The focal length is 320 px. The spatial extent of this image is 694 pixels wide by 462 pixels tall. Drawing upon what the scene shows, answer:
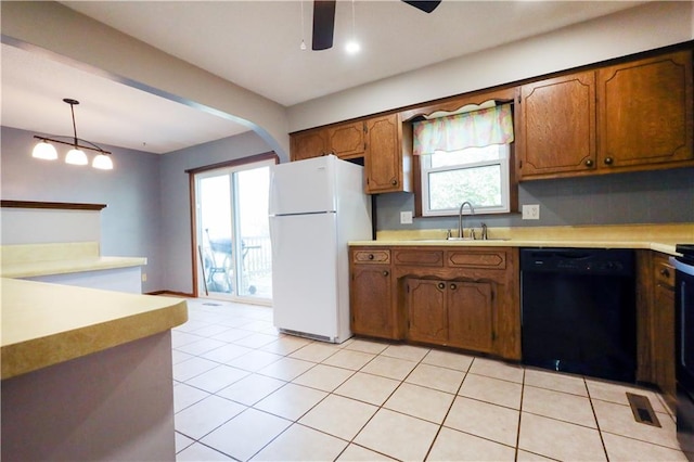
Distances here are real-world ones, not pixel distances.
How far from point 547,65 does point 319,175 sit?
1933mm

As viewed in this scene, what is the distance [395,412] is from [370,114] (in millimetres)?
2529

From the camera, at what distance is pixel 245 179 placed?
479 centimetres

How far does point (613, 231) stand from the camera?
2383mm

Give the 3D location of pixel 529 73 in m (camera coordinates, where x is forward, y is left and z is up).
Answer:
(2.45, -1.39, 1.20)

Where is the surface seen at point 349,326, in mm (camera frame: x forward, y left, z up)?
(2969, -25, -887)

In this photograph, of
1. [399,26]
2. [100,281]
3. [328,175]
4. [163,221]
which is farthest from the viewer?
[163,221]

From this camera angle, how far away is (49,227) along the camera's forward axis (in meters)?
2.13

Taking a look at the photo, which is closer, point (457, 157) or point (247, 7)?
point (247, 7)

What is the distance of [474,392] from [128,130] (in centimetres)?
504

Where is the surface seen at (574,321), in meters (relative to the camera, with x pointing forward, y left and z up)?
(2.08, -1.47, -0.59)

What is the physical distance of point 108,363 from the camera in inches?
21.6

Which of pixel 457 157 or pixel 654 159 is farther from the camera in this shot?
pixel 457 157

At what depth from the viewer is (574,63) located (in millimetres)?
2305

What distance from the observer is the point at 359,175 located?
3.16 meters

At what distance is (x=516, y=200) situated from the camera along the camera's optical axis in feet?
8.89

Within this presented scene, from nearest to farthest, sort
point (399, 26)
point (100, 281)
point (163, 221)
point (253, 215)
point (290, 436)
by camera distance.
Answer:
point (290, 436), point (100, 281), point (399, 26), point (253, 215), point (163, 221)

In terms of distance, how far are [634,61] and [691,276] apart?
1.65 metres

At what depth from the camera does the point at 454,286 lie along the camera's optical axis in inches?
97.7

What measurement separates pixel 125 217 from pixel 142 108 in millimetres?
2284

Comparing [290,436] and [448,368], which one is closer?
[290,436]

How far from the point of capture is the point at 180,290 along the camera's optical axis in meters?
5.43

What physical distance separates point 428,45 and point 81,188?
5.03 metres
